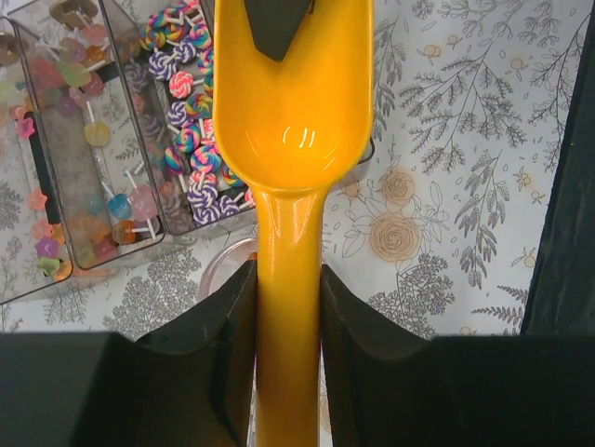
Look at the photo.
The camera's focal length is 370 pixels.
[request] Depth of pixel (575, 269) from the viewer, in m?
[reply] 0.274
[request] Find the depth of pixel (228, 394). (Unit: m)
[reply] 0.079
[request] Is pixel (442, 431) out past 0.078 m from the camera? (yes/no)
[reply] No
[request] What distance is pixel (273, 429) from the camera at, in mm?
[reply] 119
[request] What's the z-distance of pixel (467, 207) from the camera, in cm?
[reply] 29.1
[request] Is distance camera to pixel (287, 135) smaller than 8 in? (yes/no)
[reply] Yes
